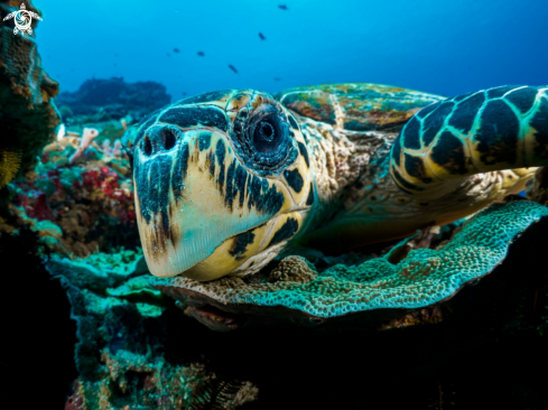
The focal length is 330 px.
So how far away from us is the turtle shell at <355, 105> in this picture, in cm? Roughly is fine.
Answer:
63
